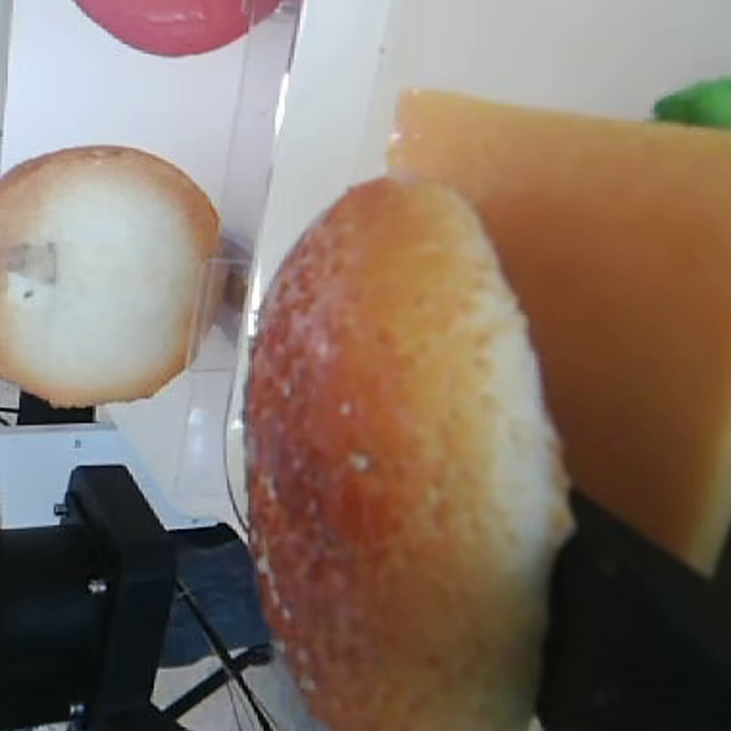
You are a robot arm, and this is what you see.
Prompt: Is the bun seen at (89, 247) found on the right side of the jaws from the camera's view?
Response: Nope.

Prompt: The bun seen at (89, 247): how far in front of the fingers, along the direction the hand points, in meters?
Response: 0.203

